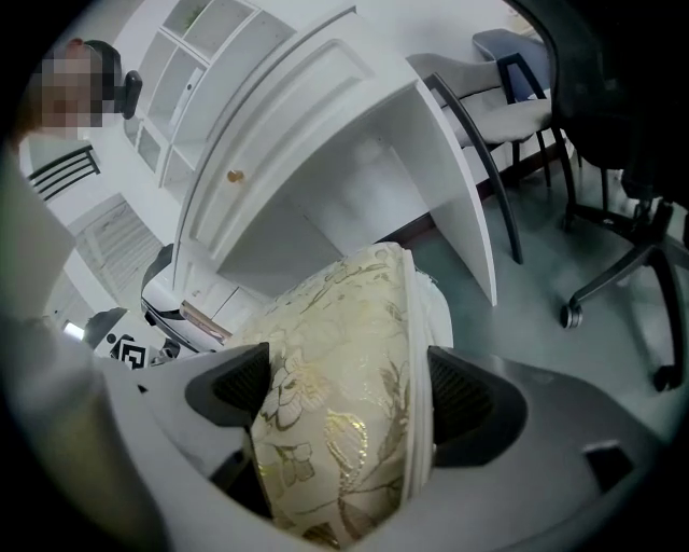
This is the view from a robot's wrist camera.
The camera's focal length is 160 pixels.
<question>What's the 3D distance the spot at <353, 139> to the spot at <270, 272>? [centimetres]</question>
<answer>66.8cm</answer>
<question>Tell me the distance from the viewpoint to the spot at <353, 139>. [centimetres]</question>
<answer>61.2cm</answer>
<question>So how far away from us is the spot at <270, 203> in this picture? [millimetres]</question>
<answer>271mm</answer>
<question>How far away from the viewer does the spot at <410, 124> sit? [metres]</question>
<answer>0.266m</answer>
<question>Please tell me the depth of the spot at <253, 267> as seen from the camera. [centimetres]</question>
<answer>50.2cm</answer>
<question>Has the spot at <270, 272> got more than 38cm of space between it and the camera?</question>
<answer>yes</answer>
